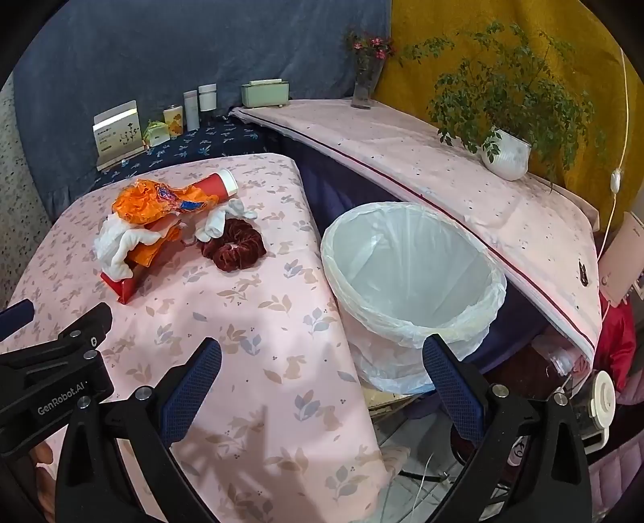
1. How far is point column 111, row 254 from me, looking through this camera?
Roughly 18.6 cm
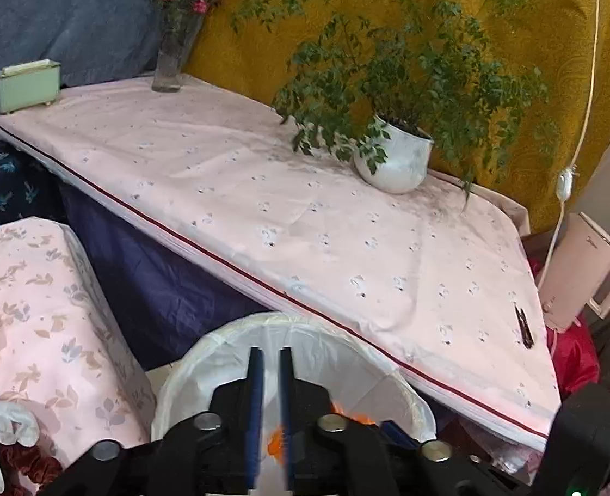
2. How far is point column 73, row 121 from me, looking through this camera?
Roughly 57.4 cm
